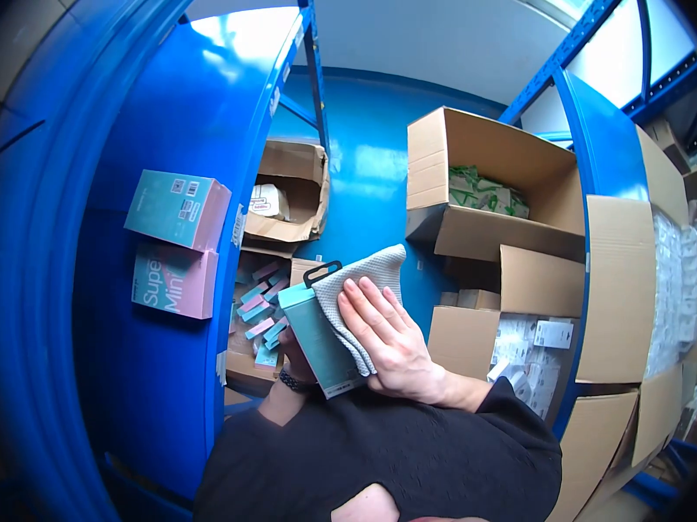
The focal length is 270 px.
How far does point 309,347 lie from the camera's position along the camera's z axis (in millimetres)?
306

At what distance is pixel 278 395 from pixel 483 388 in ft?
1.090

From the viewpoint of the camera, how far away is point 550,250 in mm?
896

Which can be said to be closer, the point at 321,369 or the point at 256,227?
the point at 321,369

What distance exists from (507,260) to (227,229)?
0.926m

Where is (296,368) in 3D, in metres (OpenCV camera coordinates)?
(-0.076, 0.158, 0.371)

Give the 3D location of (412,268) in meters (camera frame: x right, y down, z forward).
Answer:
(0.364, 0.041, 1.506)

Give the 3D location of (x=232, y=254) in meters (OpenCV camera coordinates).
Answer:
(-0.206, -0.012, 0.450)

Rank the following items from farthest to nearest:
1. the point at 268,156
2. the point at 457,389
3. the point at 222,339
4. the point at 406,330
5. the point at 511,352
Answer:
the point at 268,156
the point at 511,352
the point at 222,339
the point at 457,389
the point at 406,330

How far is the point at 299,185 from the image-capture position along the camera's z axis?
54.96 inches

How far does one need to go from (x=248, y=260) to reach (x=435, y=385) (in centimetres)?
128.0

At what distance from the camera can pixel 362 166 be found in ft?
5.079

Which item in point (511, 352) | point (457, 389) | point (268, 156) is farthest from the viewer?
point (268, 156)

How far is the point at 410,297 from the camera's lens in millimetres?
1551

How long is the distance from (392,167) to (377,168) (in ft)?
0.311

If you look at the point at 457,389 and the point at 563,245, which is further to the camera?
the point at 563,245

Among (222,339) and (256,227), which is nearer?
(222,339)

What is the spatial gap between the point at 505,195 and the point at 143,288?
1684 millimetres

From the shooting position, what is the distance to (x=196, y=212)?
352mm

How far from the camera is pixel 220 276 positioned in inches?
16.94

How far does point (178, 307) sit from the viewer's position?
0.378 metres

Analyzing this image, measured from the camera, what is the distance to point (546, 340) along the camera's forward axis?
2.659 feet

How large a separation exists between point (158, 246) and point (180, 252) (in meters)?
0.050
